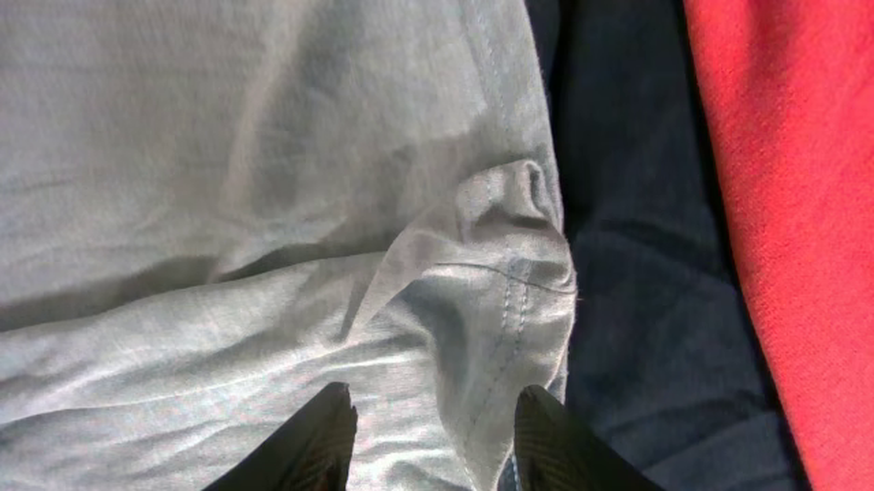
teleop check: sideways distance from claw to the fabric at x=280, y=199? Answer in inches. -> Estimate: 2.2in to the left.
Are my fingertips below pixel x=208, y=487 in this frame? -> No.
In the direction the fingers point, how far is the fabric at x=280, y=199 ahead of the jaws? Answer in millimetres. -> Approximately 79mm.
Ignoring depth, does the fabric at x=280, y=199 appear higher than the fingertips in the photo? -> Yes.
